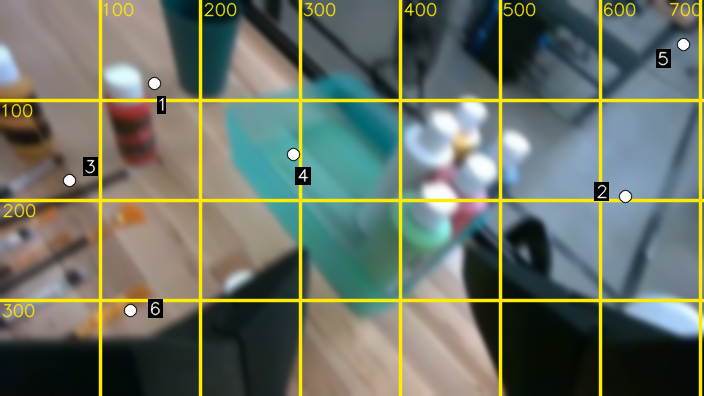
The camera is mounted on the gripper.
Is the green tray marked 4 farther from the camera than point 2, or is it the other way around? Point 2, I'd say.
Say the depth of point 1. 43.3 cm.
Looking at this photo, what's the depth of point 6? It's roughly 28.6 cm from the lens.
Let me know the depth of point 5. Maybe 388.2 cm.
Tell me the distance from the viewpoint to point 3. I'd say 33.0 cm.
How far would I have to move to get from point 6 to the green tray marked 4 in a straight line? Around 23.5 cm.
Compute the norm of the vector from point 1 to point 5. Somewhere around 536.0 cm.
